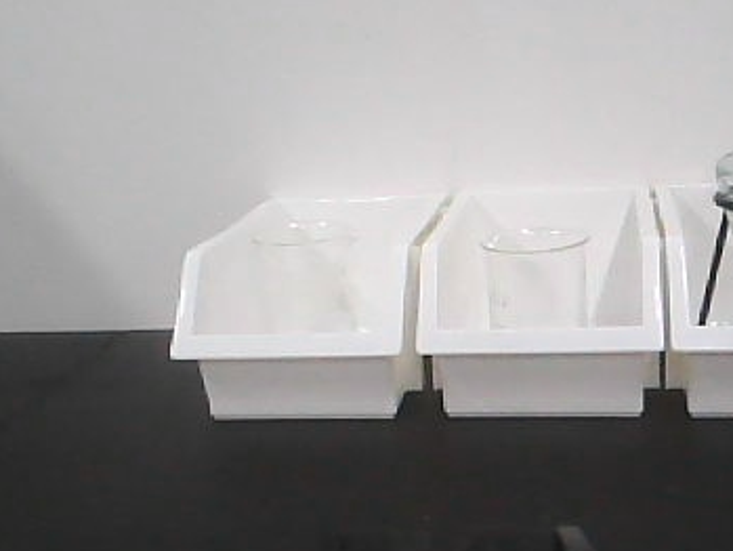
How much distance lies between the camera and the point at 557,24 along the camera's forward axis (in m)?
0.798

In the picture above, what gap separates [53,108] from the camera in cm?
90.2

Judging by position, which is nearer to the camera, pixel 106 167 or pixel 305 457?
pixel 305 457

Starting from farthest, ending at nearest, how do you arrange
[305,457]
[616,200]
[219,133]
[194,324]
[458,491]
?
[219,133], [616,200], [194,324], [305,457], [458,491]

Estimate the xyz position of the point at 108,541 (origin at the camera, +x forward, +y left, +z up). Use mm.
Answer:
(562, 137, -143)

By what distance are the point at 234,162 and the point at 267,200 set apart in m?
0.041

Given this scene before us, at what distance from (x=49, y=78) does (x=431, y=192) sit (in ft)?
1.083

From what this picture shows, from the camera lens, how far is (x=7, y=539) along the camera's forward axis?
1.892ft

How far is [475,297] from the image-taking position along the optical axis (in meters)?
0.708

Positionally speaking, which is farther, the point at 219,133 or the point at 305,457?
the point at 219,133

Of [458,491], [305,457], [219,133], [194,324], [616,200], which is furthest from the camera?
[219,133]

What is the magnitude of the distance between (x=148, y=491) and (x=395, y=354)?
16.8 cm

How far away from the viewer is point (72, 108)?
899 mm

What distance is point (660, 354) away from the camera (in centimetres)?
65.0

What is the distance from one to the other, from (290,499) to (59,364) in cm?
34.7

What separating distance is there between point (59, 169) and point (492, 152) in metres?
0.370

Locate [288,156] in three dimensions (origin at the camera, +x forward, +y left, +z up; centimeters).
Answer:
(87.2, 6.3, 9.8)

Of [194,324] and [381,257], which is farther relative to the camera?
[381,257]

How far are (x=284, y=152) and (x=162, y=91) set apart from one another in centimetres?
11.1

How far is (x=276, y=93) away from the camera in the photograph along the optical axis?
859 millimetres

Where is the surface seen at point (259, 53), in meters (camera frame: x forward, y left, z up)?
(0.853, 0.085, 0.177)

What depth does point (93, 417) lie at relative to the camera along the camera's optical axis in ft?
2.433

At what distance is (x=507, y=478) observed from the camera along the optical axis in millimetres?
585
